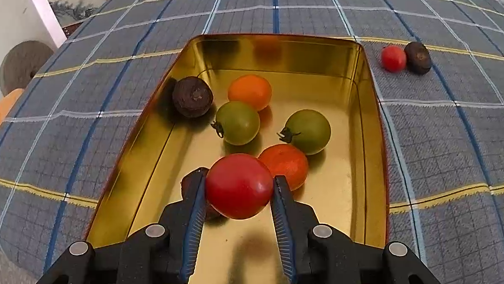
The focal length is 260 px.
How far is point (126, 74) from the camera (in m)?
0.321
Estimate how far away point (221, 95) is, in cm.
26.5
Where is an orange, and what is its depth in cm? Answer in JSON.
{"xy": [283, 159], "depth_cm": 17.2}
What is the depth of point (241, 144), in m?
0.208
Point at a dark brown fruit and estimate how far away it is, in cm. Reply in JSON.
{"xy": [193, 97], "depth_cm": 23.4}
